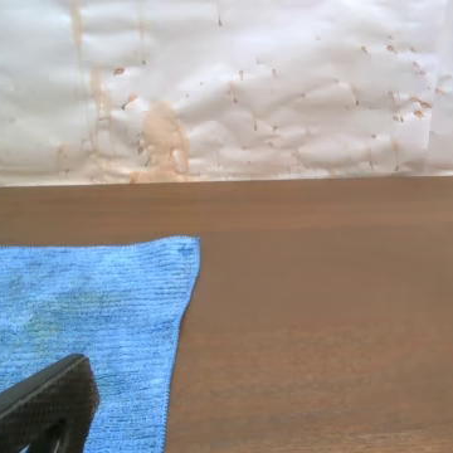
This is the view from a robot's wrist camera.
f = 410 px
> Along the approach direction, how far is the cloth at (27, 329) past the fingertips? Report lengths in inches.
roughly 7.1 in
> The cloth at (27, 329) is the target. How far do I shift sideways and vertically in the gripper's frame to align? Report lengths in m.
left by 0.228 m; down by 0.154 m
